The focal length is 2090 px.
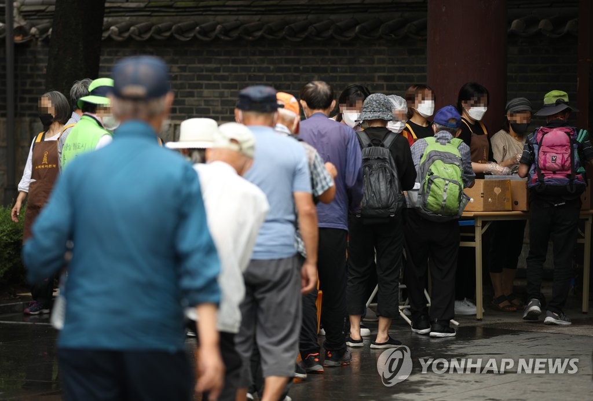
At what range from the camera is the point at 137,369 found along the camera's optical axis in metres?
6.25

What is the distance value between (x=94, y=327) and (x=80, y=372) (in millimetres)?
173

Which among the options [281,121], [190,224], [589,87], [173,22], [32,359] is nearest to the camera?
[190,224]

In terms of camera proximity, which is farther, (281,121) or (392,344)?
(392,344)

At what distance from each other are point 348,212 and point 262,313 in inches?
192

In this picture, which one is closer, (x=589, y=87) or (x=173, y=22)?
(x=589, y=87)

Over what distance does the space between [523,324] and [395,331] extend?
1422mm

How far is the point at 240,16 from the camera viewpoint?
28.3 metres

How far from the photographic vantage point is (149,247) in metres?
6.30

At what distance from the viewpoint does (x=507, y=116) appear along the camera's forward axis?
19672mm

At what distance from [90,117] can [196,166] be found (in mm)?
5143

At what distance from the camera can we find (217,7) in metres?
28.5

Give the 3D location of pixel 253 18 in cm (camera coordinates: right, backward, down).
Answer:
(-58, -2812, -245)

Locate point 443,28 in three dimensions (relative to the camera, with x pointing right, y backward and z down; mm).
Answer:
(1486, -21109, -1747)

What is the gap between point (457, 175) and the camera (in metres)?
16.3

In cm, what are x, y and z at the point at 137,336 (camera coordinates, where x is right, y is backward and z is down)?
(-48, -625, 41)

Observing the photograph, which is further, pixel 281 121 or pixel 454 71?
pixel 454 71

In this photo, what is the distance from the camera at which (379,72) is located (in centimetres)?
2697

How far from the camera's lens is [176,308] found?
6.45m

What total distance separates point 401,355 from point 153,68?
879cm

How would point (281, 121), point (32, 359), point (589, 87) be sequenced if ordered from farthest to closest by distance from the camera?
point (589, 87)
point (32, 359)
point (281, 121)

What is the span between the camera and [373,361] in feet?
48.2

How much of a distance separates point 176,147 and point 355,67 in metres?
17.7
